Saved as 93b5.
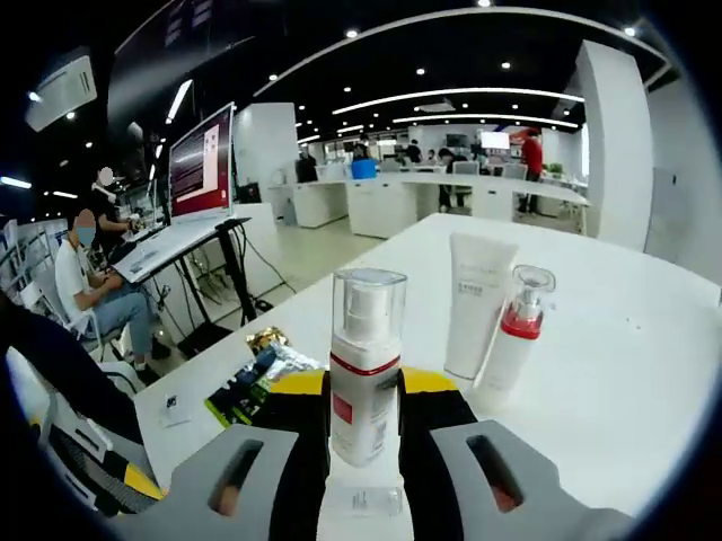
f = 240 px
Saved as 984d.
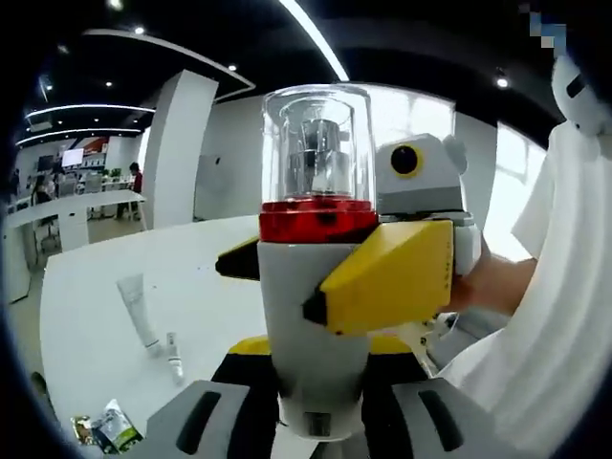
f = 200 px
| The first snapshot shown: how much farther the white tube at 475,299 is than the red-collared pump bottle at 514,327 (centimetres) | 3 |
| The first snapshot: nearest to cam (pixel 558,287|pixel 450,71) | pixel 558,287 |
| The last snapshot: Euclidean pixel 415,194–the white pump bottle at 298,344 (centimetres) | 12 |
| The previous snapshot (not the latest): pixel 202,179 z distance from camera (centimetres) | 42 |
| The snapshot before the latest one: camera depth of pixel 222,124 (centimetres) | 36 |
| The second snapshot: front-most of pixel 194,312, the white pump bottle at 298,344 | white pump bottle at 298,344 |
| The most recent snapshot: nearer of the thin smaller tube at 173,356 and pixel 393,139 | thin smaller tube at 173,356 |
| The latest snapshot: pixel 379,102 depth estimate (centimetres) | 211 |
